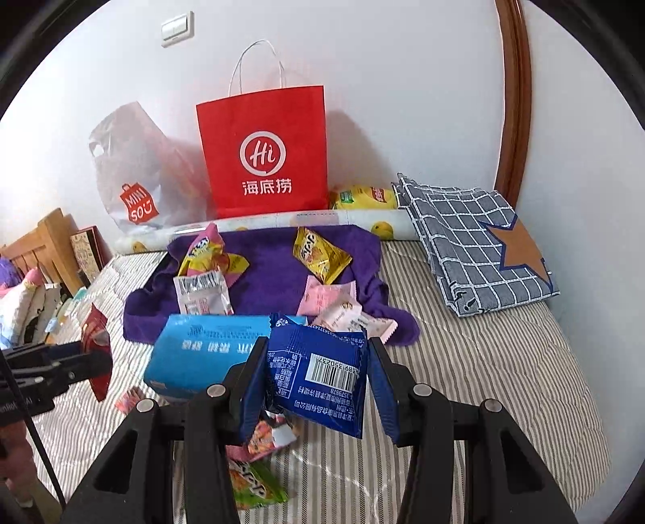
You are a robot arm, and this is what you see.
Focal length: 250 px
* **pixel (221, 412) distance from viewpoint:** 6.9 cm.
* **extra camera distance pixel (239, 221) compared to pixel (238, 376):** 33.6 cm.
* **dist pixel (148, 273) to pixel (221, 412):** 44.2 cm.
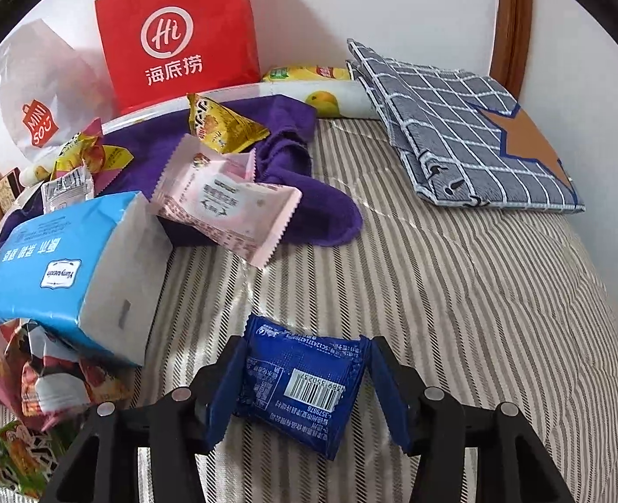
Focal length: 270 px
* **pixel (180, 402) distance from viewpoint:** 6.5 cm.
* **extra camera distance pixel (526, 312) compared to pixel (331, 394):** 3.4 cm.
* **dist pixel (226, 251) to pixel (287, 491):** 14.2 cm.
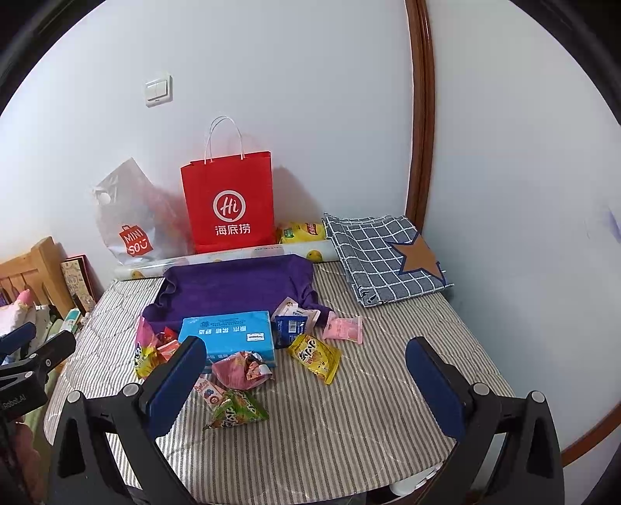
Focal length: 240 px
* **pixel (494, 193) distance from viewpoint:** 41.0 cm.
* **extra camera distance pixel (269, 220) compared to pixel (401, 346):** 20.4 cm.
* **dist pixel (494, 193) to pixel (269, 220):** 57.2 cm.
